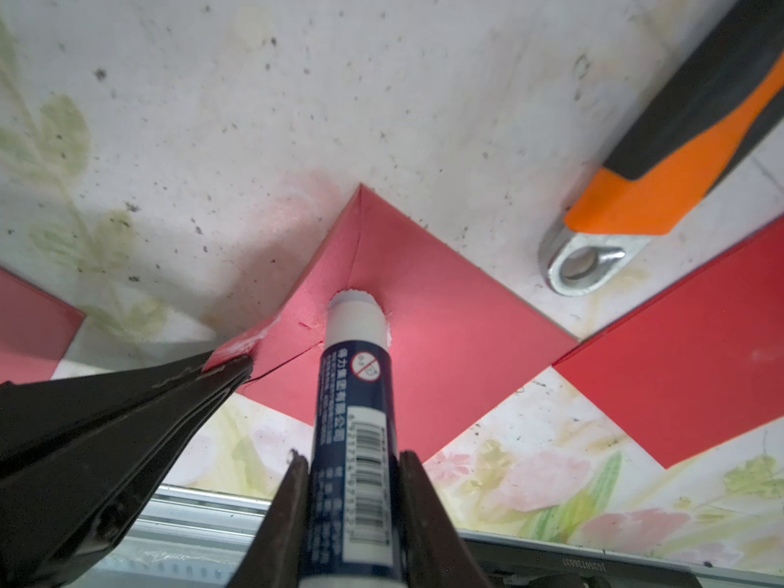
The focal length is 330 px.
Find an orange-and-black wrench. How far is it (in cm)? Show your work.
Location: (703, 146)
Opposite edges: (651, 102), (726, 175)
Span in the image = √((726 - 651)² + (175 - 102)²) = 105 px
Actual span ≈ 2.7 cm
Depth = focal length · actual span / span in the image = 330 · 2.7 / 105 = 8.5 cm
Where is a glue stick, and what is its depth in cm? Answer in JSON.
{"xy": [353, 384], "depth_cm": 9.5}
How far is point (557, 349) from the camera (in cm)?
14.1
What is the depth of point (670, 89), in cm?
8.7
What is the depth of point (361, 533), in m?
0.070
